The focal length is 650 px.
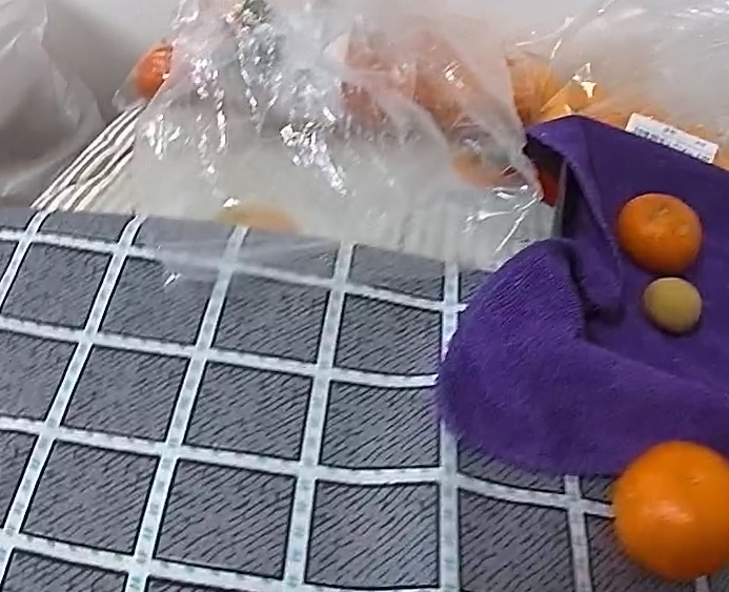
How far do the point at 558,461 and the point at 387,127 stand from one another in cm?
17.5

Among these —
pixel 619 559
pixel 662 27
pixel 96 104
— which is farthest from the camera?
pixel 96 104

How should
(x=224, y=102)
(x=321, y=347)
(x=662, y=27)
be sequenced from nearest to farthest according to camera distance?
(x=321, y=347) → (x=224, y=102) → (x=662, y=27)

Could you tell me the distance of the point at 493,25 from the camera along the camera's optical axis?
1.442ft

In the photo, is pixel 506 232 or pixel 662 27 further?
pixel 662 27

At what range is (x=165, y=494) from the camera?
0.174 metres

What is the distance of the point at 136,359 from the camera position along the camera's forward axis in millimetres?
210

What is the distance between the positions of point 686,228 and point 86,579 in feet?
0.895

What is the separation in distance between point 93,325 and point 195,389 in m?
0.049

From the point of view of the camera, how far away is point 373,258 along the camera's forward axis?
0.839 feet

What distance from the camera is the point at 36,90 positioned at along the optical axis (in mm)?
407

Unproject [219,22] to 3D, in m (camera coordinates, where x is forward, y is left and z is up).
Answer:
(0.299, 0.075, 0.139)

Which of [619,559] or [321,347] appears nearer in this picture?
[619,559]

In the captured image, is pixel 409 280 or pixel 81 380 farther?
pixel 409 280

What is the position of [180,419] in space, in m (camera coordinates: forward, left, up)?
(0.195, 0.058, -0.036)

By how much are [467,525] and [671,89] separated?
334 mm

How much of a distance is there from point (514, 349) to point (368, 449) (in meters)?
0.054

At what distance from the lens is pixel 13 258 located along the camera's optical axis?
228 millimetres

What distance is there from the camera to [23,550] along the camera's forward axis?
0.153 metres

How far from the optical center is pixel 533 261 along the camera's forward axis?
8.06 inches

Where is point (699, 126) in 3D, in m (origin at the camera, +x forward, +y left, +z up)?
(0.364, -0.203, 0.118)

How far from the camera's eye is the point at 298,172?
280mm

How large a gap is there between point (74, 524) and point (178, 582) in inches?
1.44
